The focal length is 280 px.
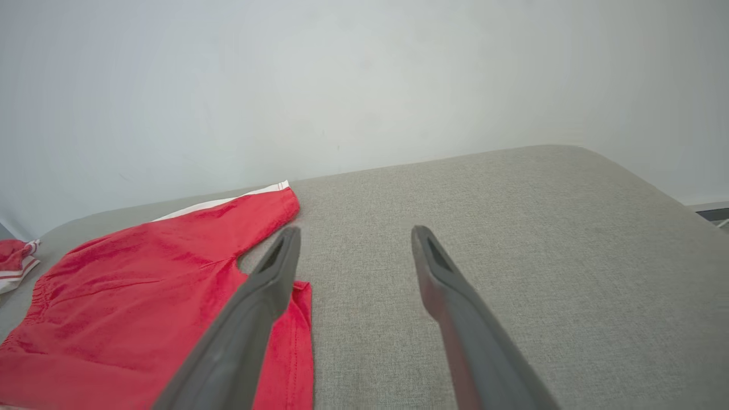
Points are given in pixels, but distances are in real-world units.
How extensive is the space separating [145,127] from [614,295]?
811 mm

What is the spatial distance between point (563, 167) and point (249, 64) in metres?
0.552

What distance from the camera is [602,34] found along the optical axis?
0.469m

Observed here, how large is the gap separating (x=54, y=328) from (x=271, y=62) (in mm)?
487

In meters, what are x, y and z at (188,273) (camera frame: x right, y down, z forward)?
(-0.176, 0.071, 0.279)

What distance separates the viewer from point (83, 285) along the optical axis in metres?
0.277

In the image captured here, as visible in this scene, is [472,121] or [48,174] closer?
[472,121]

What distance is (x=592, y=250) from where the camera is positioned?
24.0 cm

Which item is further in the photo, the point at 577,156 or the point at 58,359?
the point at 577,156

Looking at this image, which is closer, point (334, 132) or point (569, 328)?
point (569, 328)

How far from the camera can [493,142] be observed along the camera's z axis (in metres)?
0.576

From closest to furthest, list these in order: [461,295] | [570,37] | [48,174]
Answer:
1. [461,295]
2. [570,37]
3. [48,174]

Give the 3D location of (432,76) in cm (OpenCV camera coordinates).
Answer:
(13.1, -23.8, 52.0)

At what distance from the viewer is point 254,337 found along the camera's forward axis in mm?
68

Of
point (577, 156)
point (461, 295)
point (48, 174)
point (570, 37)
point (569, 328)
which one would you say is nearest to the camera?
point (461, 295)

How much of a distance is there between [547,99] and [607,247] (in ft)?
1.312

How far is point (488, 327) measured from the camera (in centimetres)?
6.7

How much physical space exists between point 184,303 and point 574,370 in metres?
0.309

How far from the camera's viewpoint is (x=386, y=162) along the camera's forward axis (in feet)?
2.011

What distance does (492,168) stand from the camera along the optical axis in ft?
1.278

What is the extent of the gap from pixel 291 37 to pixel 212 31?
148 millimetres

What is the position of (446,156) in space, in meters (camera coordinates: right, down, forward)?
(0.180, -0.100, 0.598)

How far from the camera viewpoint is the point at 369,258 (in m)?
0.269
